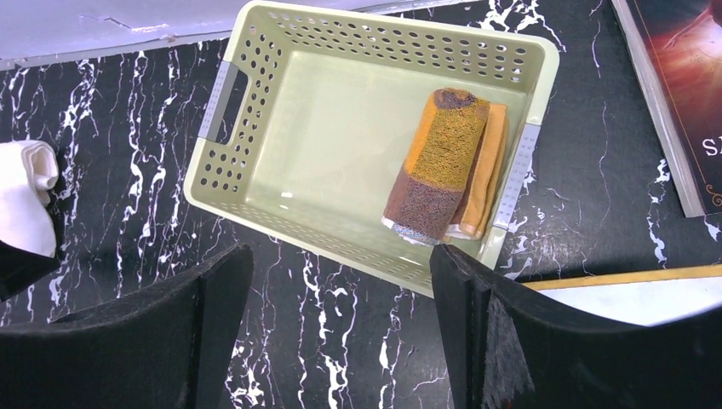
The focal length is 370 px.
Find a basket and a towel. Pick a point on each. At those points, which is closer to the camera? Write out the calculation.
Basket: pixel (329, 77), depth ≈ 41.4 cm
Towel: pixel (429, 185), depth ≈ 30.5 cm
Depths: 30.5 < 41.4
Closer to the camera: towel
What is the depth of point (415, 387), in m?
0.355
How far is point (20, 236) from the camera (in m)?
0.545
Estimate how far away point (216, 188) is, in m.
0.390
